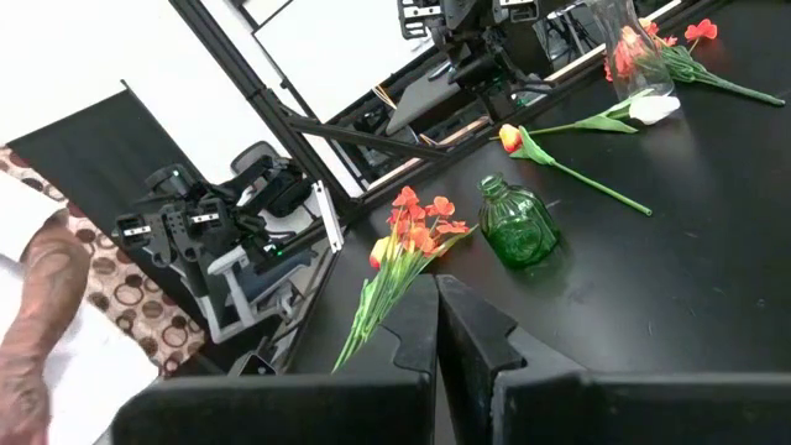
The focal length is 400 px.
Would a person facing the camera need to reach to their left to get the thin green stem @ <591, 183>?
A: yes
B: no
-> A: yes
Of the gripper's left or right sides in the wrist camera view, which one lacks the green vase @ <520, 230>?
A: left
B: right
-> A: left
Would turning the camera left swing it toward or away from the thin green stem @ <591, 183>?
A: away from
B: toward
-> A: away from
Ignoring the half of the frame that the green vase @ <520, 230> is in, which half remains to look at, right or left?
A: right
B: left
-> B: left
